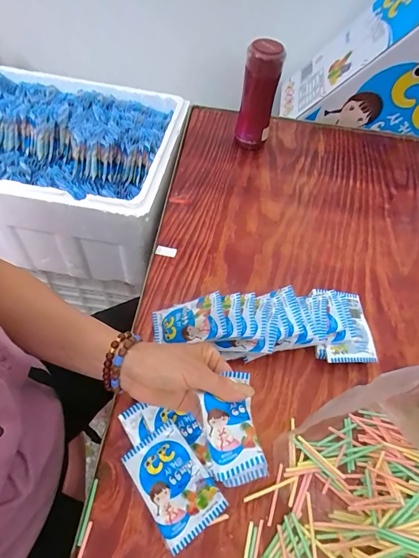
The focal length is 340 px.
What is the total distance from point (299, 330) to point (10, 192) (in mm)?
513

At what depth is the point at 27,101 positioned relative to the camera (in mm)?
773

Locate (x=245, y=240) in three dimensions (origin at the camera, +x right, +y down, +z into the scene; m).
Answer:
(0.062, -0.067, 0.586)

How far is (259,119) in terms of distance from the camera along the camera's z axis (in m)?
0.670

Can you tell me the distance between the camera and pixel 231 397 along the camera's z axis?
12.50 inches

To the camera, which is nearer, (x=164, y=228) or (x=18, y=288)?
(x=18, y=288)

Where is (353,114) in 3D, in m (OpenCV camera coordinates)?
(0.329, -0.377, 0.771)

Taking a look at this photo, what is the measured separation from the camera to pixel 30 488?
0.347m

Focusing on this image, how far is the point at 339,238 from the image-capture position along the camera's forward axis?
58.7 cm

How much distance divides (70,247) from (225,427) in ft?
1.631

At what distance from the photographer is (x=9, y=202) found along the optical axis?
578 mm

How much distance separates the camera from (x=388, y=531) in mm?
346

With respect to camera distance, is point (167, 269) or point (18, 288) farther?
point (167, 269)

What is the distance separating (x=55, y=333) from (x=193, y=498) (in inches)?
8.74

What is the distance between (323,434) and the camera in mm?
405

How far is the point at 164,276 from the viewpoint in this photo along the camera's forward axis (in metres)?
0.522

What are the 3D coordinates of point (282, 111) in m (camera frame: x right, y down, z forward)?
(0.187, -0.432, 0.866)

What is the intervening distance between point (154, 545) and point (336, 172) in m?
0.699

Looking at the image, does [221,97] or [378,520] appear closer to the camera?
[378,520]

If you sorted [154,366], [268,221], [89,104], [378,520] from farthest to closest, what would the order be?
[89,104] → [268,221] → [378,520] → [154,366]

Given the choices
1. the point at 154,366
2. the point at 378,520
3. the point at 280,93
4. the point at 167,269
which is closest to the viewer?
the point at 154,366

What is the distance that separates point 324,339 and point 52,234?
511mm

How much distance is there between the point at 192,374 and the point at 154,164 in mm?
471
